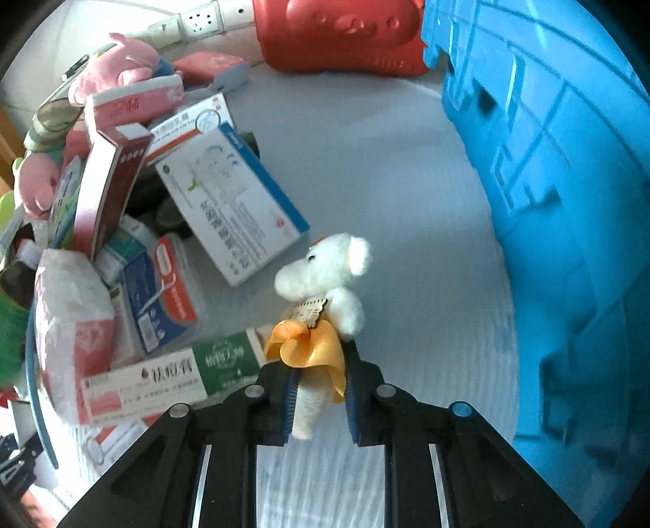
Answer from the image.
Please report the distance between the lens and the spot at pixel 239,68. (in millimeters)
I'd say 295 millimeters.
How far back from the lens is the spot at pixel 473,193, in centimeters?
It's roughly 19.8 centimeters from the lens.
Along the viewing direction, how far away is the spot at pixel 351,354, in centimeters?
Roughly 9.7 centimeters.
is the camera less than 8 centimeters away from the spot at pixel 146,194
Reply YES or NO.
NO
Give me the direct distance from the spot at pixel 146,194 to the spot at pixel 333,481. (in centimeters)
It's about 25.0 centimeters.
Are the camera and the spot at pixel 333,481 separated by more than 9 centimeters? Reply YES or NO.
YES
